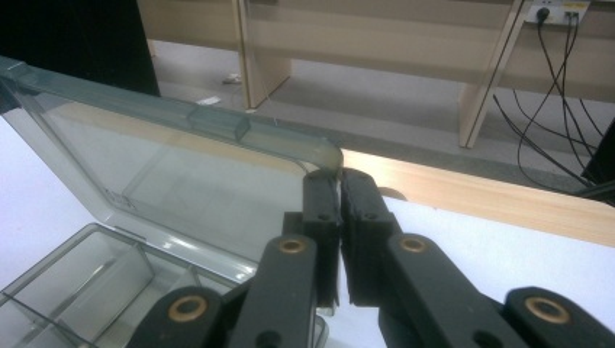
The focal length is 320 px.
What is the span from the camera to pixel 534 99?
1947 millimetres

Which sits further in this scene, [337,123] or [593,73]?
[337,123]

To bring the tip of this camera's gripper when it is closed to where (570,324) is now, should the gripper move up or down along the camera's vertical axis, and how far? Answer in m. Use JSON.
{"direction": "down", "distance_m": 0.018}

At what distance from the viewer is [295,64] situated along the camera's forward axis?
2.475 m

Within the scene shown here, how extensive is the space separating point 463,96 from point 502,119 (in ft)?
0.870

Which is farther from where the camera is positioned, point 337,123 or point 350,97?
point 350,97

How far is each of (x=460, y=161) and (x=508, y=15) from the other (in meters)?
0.637

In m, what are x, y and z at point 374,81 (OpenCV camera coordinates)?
(0.484, -0.662, 2.255)

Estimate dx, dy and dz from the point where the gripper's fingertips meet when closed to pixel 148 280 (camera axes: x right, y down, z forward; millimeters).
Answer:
(-135, 78, 138)

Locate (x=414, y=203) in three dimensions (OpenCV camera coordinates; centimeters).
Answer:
(10.9, 3.0, 32.1)

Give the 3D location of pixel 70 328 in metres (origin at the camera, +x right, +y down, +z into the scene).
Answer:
(-0.143, 0.093, 0.189)

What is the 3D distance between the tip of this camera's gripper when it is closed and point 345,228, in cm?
3.0

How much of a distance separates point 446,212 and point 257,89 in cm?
170.0

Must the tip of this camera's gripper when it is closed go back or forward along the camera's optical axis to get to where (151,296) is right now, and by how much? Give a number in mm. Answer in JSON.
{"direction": "forward", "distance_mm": 129}

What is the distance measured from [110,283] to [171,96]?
6.638ft

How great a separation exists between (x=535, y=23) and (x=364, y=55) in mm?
684

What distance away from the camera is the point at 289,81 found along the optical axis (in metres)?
2.223

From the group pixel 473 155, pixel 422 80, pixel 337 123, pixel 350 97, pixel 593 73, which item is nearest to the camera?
pixel 593 73

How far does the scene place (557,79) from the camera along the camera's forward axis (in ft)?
4.056

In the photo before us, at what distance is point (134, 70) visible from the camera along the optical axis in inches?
49.46

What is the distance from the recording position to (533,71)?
129.2 cm

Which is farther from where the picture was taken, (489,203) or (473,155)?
(473,155)

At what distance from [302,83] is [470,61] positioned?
1.128 m

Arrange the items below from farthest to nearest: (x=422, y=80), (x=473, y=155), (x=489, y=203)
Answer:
(x=422, y=80), (x=473, y=155), (x=489, y=203)

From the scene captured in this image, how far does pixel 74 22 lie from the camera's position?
42.36 inches

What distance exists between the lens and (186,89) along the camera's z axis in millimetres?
2112

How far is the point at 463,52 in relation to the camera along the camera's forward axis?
137.7 centimetres
